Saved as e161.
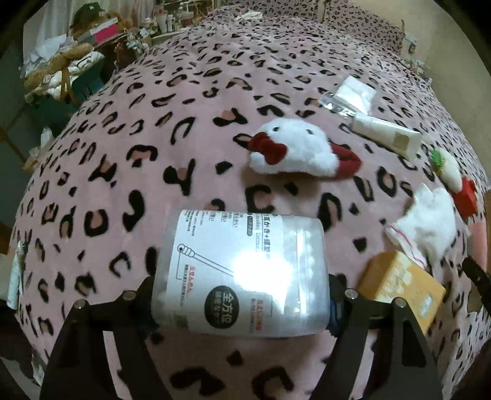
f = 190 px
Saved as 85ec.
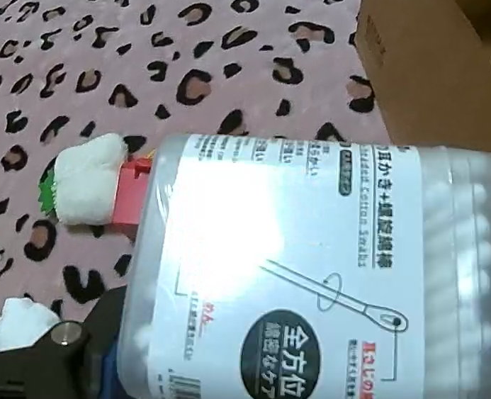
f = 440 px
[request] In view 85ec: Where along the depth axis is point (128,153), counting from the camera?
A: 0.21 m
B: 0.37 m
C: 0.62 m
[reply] B
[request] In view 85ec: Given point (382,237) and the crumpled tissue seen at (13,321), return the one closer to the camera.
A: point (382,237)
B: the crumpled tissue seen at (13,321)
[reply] A
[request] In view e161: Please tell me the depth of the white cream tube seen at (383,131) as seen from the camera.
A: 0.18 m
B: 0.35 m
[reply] A
